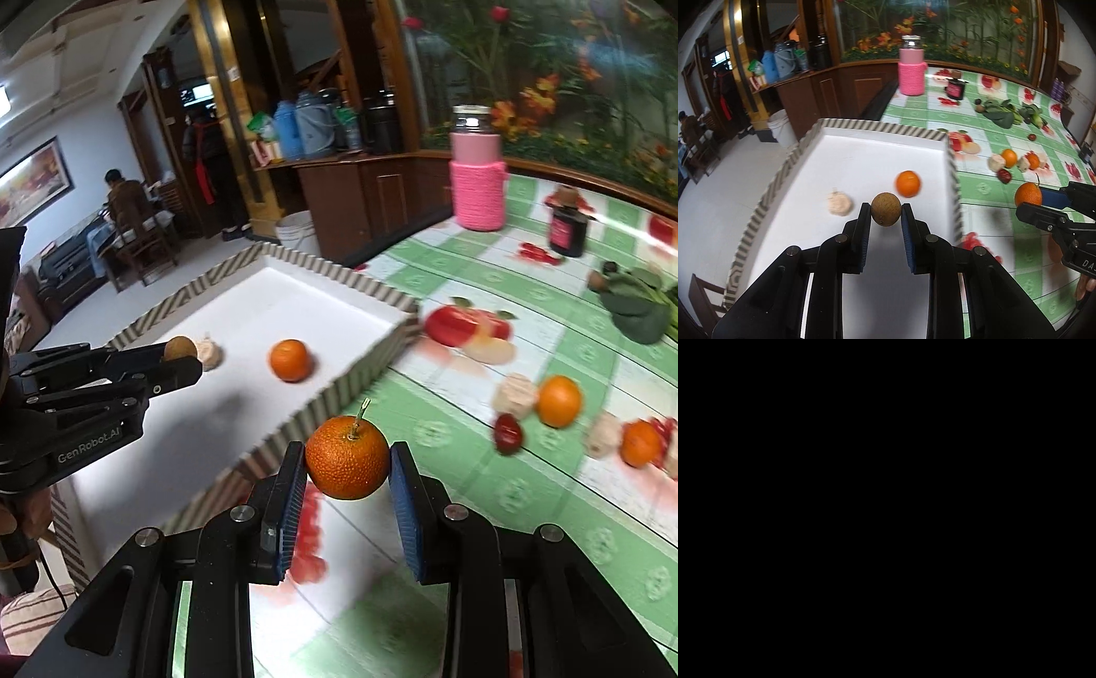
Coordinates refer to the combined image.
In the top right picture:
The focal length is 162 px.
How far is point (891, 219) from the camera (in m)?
0.112
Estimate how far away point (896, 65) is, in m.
1.050
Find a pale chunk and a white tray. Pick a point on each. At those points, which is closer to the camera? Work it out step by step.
Pale chunk: pixel (840, 204), depth ≈ 17.6 cm
White tray: pixel (887, 146), depth ≈ 26.7 cm
Depths: 17.6 < 26.7
Closer to the camera: pale chunk
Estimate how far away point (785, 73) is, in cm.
100.9
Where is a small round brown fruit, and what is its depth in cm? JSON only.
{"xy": [886, 209], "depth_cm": 11.0}
